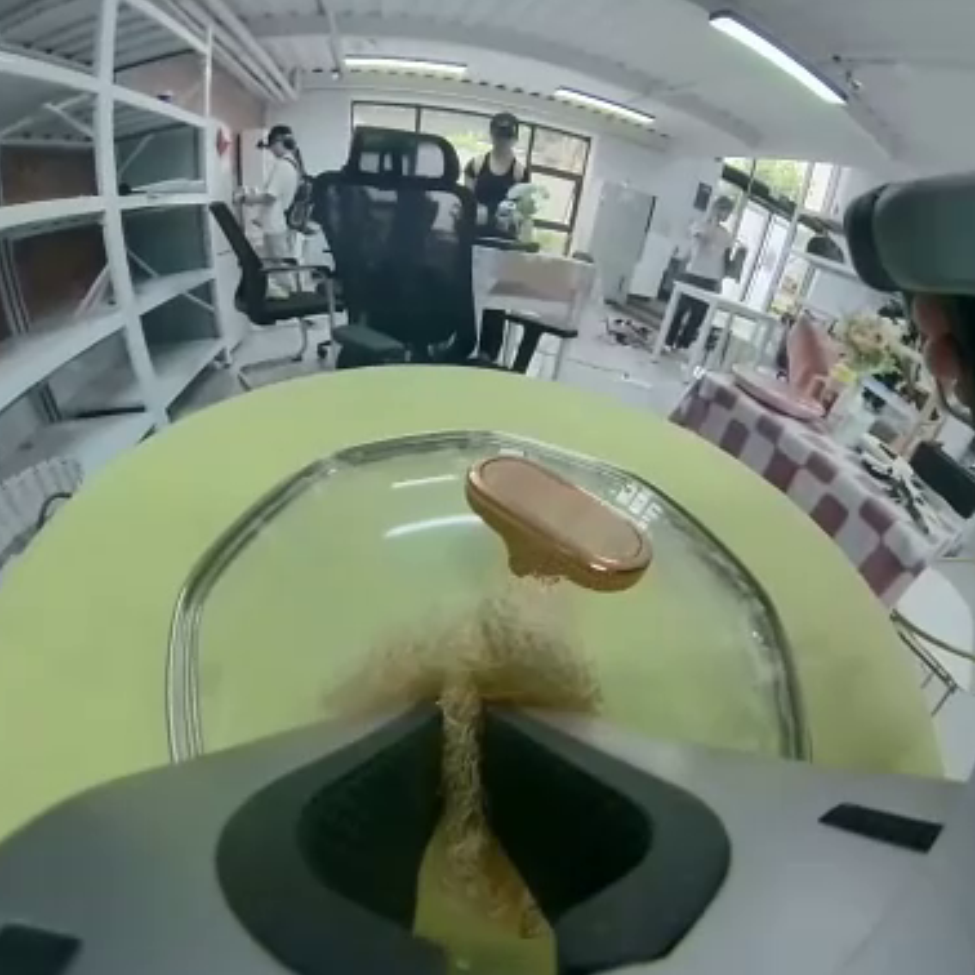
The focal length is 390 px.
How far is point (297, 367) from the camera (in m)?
2.25
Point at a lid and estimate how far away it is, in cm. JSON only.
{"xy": [303, 615], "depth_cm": 16.9}
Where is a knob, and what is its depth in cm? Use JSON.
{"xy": [555, 522], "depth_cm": 13.0}
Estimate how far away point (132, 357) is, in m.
1.21
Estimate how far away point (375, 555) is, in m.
0.20
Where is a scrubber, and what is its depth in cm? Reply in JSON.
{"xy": [483, 653], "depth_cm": 11.1}
